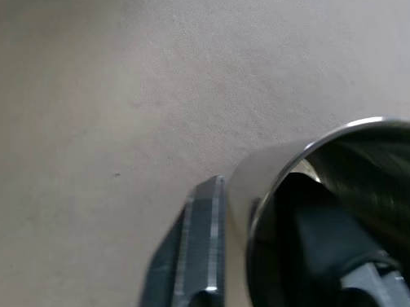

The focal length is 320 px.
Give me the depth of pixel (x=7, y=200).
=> 11.9 cm
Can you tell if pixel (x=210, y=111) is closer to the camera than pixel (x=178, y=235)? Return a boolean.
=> false
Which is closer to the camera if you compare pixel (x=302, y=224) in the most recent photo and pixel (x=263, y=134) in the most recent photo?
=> pixel (x=302, y=224) in the most recent photo
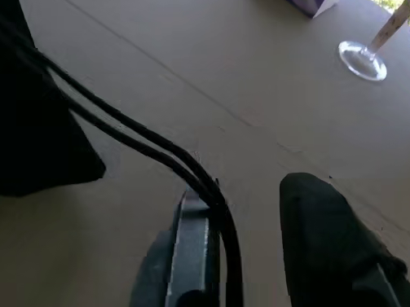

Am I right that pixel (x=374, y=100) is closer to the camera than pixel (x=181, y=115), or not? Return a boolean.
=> false
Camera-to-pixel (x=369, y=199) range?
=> 25.4 cm
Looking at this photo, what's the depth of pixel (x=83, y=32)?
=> 26.7 cm
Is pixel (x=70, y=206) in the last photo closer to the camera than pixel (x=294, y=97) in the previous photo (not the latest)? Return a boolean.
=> false
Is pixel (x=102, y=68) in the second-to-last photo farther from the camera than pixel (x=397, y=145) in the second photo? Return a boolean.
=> false
